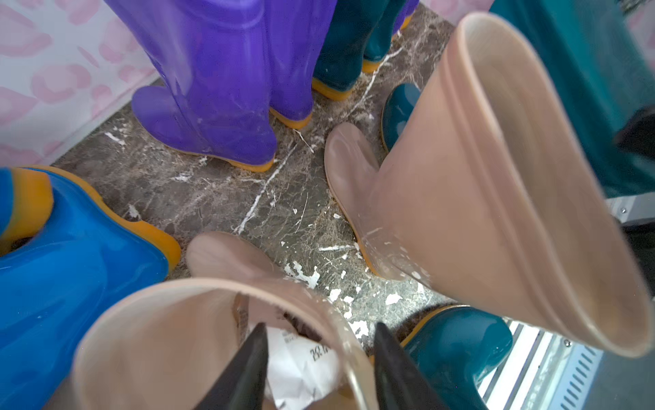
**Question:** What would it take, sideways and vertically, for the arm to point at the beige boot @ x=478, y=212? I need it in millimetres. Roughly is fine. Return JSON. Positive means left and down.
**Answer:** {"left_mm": -87, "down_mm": -28}

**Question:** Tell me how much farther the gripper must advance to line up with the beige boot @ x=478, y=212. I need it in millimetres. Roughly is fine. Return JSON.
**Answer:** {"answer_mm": 47}

